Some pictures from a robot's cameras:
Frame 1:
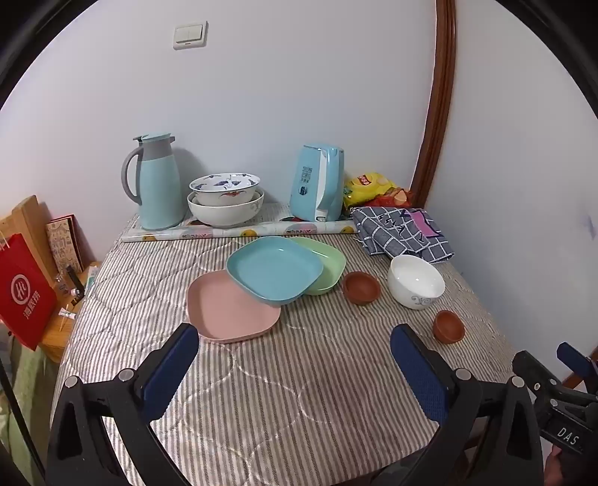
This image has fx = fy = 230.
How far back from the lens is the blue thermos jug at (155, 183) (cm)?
45 cm
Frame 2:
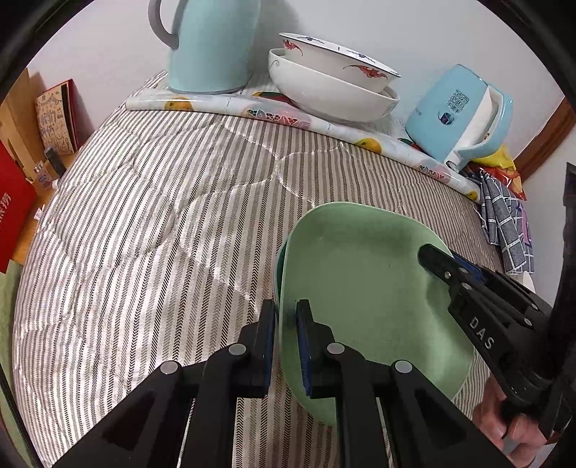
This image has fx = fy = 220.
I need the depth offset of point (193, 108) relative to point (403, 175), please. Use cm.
-5 cm
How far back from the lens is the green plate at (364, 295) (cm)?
16 cm
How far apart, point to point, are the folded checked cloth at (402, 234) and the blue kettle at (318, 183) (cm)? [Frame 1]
26 cm
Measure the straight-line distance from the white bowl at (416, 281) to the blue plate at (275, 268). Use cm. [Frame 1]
29 cm
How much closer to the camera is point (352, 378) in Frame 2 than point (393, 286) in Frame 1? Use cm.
33 cm
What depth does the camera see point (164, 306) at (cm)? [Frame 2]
13 cm
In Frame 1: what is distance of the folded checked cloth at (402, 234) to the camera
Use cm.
56 cm
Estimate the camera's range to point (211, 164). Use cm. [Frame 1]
59 cm
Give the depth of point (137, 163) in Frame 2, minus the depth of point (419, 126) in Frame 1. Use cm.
-46 cm
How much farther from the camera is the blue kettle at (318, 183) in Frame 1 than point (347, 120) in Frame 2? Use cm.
30 cm
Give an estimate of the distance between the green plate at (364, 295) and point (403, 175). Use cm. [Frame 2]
20 cm
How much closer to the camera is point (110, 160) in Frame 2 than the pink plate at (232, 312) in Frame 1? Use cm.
19 cm
